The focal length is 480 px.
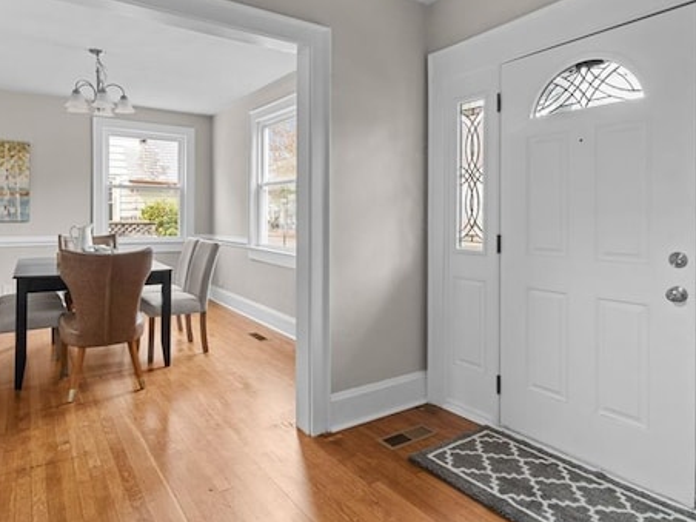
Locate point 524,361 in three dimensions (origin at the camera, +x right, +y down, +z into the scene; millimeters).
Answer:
(931, 526, 2603)

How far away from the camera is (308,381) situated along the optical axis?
8.65ft

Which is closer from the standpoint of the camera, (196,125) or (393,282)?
(393,282)

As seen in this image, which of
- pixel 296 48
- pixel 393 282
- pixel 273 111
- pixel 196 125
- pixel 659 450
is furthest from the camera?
pixel 196 125

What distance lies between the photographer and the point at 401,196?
2.95 m

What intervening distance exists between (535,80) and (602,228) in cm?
82

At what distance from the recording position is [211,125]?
20.8 feet

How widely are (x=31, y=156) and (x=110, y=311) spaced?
340cm

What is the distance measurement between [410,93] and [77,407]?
281cm

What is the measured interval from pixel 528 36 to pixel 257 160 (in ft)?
11.3

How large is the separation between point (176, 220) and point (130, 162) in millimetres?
936

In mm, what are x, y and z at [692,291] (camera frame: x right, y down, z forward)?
(1365, 118, 1964)

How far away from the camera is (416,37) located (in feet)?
9.63

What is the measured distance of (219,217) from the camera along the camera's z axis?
6.28 m

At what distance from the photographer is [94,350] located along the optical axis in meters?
4.07

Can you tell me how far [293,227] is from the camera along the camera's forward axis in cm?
475

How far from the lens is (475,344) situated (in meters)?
2.87

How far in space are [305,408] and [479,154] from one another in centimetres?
175

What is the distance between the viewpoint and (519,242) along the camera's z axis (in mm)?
2578

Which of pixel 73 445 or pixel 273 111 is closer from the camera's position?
pixel 73 445

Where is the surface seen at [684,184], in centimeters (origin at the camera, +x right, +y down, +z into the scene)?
(134, -31, 195)

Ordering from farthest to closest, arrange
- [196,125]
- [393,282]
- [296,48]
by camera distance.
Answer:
[196,125] > [393,282] > [296,48]

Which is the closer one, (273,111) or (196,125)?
(273,111)
